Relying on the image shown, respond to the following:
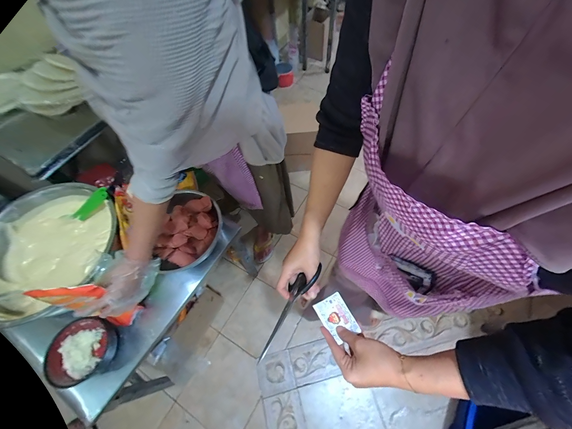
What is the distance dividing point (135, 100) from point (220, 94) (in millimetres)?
169

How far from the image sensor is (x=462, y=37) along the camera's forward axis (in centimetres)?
15.0

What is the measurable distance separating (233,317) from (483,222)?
120.5 cm

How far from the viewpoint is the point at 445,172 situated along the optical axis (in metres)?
0.215

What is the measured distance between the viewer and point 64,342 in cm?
60.8

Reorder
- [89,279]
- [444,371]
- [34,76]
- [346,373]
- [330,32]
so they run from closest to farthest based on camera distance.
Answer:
[444,371] < [346,373] < [89,279] < [34,76] < [330,32]

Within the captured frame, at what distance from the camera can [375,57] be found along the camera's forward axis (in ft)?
0.716

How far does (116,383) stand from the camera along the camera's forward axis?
60.5 cm

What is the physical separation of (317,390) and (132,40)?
4.088 feet

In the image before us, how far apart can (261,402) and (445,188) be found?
1.187 metres

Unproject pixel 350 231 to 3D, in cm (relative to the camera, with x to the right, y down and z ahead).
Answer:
(16.3, 4.2, 60.4)

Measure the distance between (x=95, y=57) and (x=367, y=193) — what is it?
505 millimetres

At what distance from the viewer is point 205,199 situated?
738mm

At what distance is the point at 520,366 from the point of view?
25.6 cm

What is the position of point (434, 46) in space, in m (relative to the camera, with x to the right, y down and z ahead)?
(0.099, -0.112, 0.161)

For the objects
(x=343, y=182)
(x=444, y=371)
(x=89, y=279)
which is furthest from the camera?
(x=89, y=279)

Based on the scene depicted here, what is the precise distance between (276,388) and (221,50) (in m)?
1.205

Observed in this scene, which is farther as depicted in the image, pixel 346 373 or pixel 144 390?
pixel 144 390

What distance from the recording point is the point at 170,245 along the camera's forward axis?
721 millimetres

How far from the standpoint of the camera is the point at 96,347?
2.074ft

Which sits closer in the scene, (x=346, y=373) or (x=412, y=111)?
(x=412, y=111)

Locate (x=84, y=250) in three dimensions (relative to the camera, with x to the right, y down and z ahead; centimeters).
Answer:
(-59.5, 10.6, 71.1)
